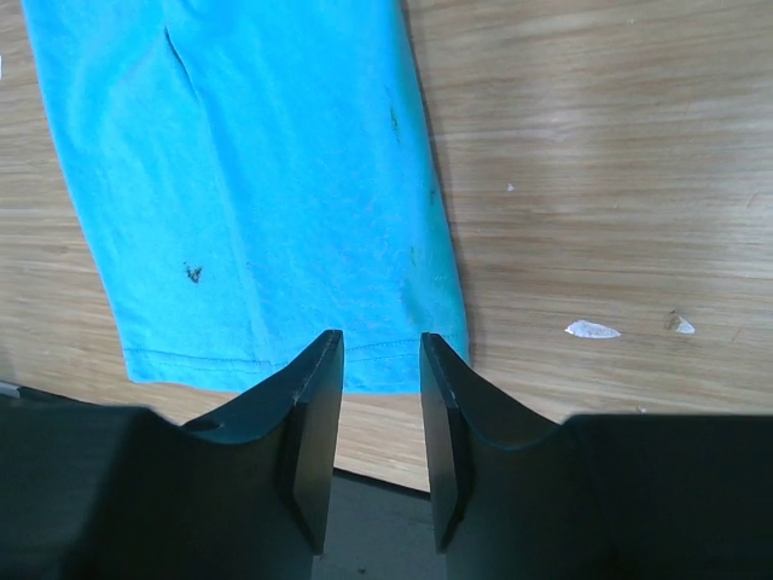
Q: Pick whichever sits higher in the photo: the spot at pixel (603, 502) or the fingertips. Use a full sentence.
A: The fingertips are higher in the photo.
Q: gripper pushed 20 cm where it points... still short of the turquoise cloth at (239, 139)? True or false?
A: false
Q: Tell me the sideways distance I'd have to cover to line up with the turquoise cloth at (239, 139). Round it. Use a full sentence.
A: Measured left/right from the fingertips, the turquoise cloth at (239, 139) sits 7 cm to the left.
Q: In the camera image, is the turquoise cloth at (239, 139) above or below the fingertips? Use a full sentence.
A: The turquoise cloth at (239, 139) appears above the fingertips in the camera image.
